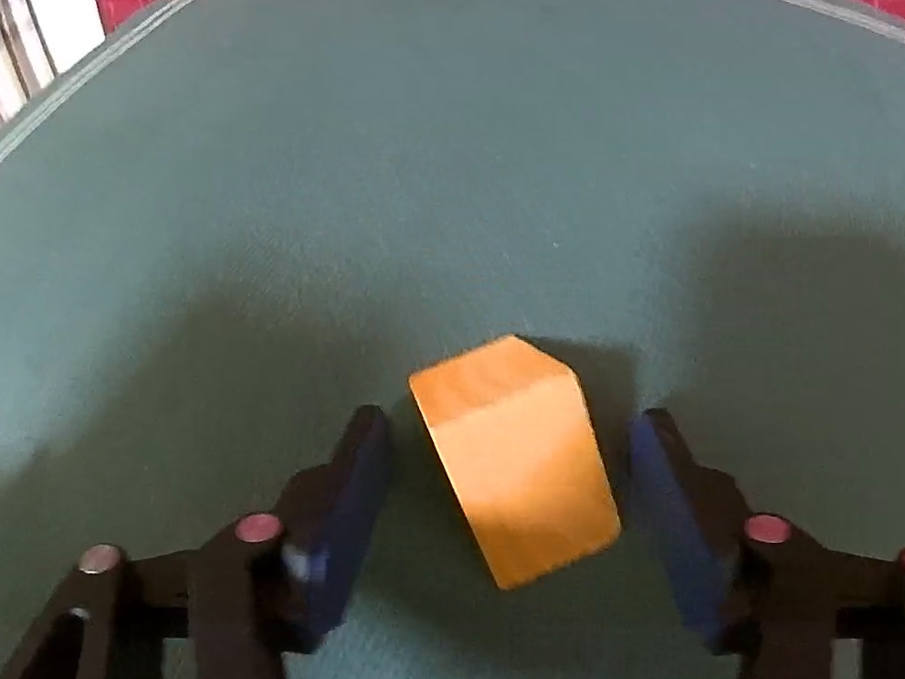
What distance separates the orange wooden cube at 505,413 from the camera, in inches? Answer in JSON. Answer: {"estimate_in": 4.0}
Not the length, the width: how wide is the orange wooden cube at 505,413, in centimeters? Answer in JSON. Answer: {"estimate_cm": 2.9}
